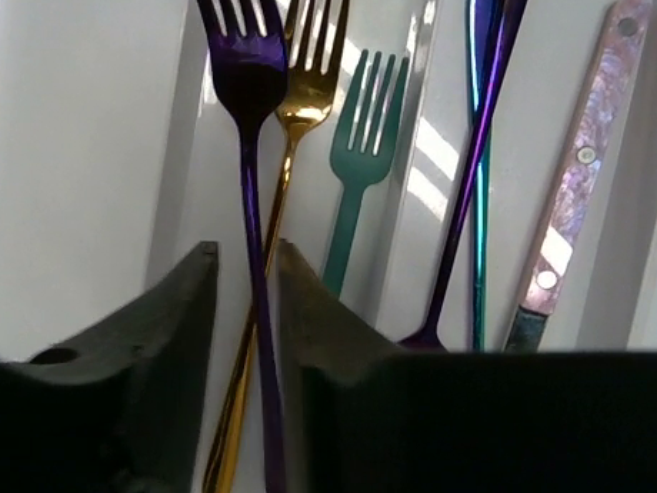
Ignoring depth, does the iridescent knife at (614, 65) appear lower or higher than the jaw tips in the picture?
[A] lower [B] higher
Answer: [B]
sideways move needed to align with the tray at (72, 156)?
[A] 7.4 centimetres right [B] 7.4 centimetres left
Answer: [B]
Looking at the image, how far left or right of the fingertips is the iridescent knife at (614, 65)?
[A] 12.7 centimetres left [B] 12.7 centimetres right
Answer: [B]
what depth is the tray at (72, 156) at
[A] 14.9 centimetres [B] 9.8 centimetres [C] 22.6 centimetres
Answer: [C]
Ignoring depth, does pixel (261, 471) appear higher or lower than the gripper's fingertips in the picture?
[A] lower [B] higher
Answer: [A]
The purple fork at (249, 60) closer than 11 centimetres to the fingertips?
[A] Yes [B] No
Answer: [A]
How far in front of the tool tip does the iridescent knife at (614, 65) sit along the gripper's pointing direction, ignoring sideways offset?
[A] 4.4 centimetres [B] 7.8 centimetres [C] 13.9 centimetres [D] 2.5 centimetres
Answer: [B]
